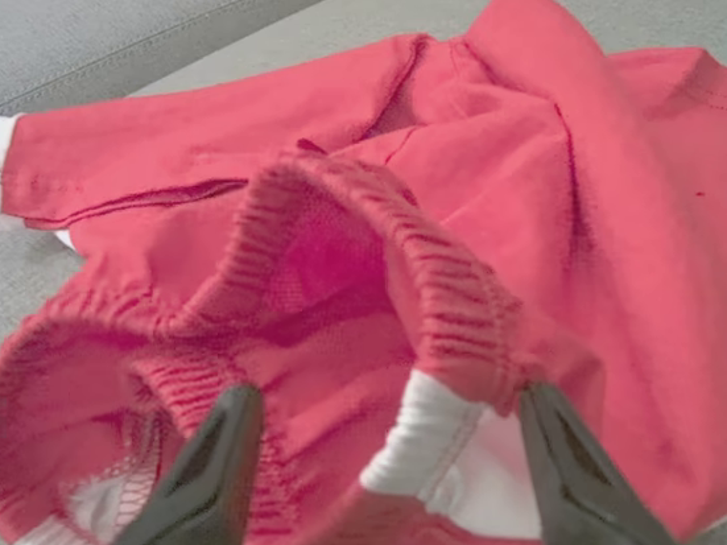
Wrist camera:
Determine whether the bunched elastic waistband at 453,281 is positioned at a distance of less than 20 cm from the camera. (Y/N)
Y.
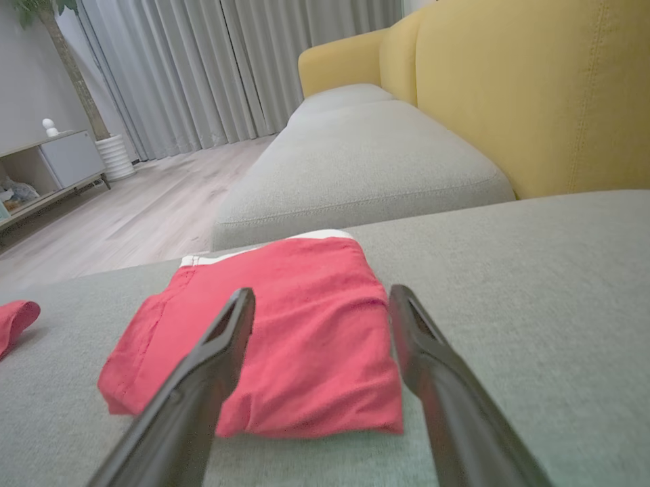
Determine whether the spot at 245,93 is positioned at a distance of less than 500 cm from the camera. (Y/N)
Y.
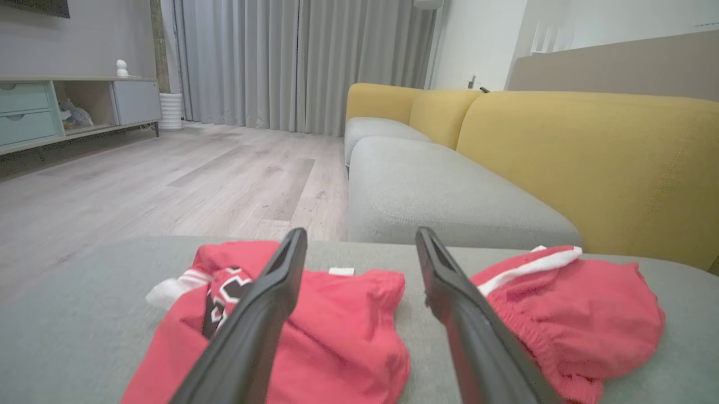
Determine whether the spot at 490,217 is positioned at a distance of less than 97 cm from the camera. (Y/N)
Y.
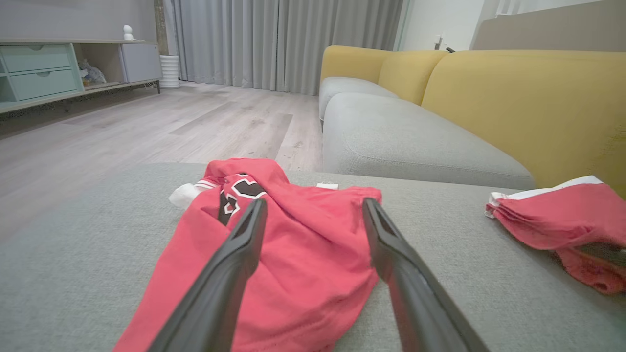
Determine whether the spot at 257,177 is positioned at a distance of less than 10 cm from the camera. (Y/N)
N.
